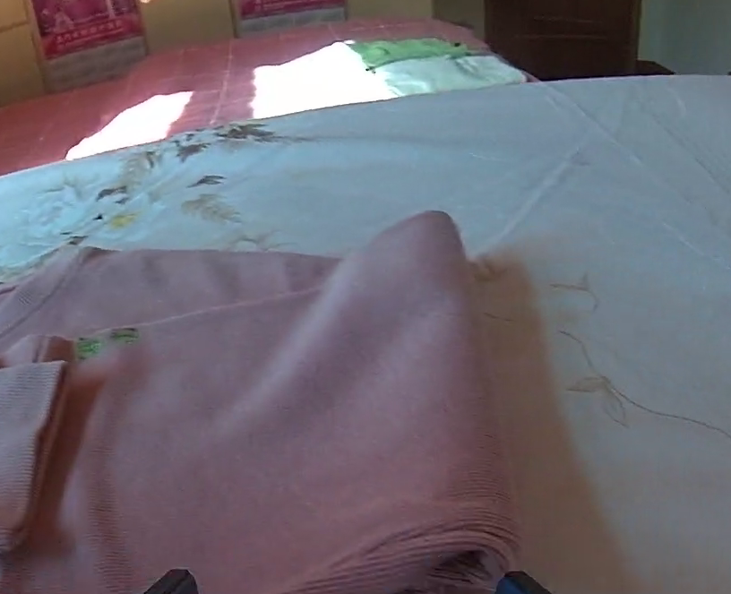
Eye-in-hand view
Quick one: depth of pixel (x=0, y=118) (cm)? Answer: 179.5
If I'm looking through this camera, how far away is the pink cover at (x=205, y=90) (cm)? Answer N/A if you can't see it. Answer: 146.5
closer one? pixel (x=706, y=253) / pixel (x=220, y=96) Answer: pixel (x=706, y=253)
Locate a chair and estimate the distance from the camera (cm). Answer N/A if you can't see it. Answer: N/A
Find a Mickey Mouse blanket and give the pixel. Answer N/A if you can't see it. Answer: N/A
